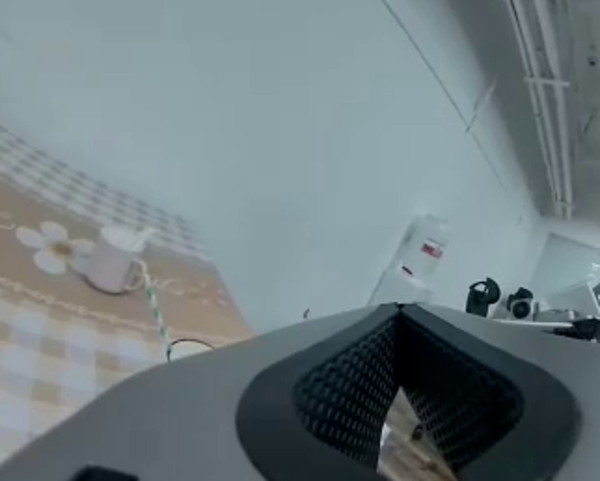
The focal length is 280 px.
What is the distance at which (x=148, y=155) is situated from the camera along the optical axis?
3.258 feet

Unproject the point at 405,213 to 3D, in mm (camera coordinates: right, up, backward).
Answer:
(690, 163, -1794)

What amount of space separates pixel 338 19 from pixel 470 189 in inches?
71.82

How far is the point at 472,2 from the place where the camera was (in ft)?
4.260

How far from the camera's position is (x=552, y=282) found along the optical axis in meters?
3.513

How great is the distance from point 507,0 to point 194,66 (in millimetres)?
1835

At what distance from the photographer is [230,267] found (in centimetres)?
134.9

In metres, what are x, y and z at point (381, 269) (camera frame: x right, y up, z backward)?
(0.530, -0.209, -1.884)

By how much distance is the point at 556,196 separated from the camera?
115.71 inches

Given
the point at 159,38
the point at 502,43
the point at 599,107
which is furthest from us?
the point at 599,107

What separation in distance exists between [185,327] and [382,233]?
1425mm

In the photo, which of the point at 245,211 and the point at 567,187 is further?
the point at 567,187

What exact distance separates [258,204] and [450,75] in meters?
1.516

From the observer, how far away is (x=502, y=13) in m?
1.471

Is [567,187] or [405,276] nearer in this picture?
[405,276]

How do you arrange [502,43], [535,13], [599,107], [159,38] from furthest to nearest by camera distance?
[599,107] > [502,43] > [535,13] > [159,38]

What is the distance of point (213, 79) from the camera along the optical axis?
973 millimetres

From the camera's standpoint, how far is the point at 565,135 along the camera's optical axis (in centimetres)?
171.7

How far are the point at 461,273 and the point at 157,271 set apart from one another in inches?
105.54

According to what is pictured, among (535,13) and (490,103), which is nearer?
(535,13)

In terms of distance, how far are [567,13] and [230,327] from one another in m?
2.671

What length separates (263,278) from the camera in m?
1.461

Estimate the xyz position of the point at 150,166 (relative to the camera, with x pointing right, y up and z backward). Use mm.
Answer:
(-552, 236, -1015)
